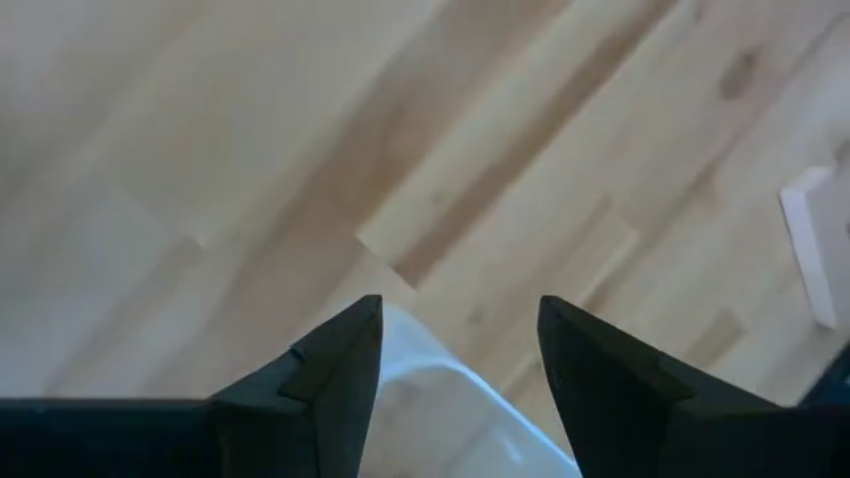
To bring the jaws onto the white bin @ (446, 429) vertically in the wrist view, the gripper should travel 132 millimeters down.
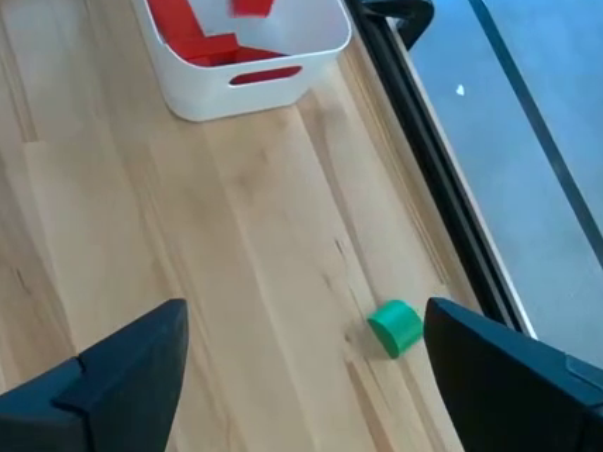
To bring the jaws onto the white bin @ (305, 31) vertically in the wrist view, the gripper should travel 84 millimeters up.
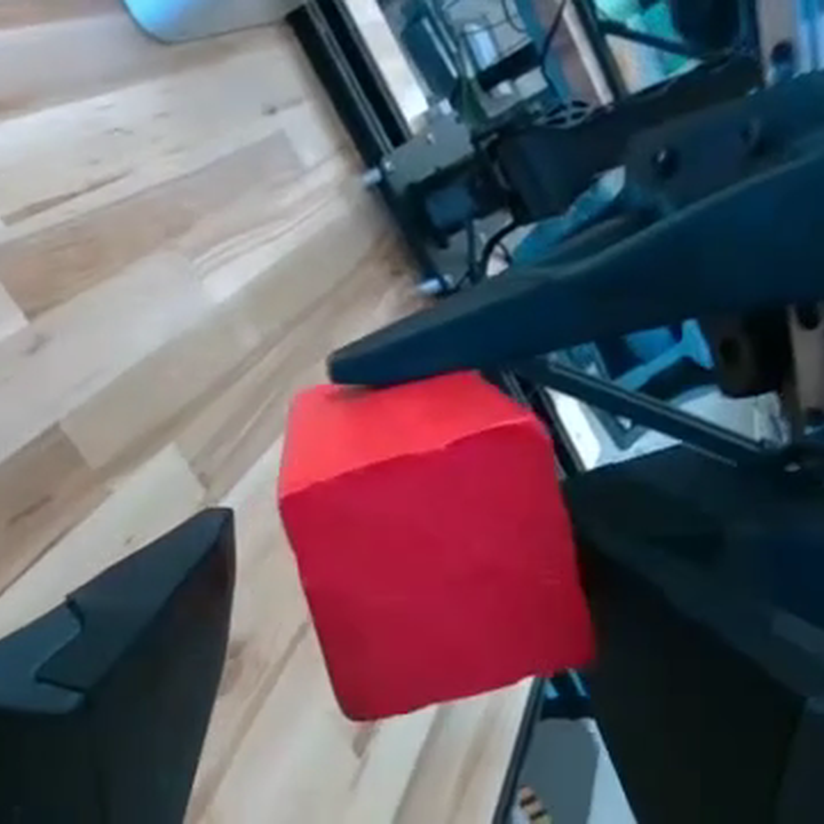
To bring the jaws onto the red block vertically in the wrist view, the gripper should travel 18 millimeters up.
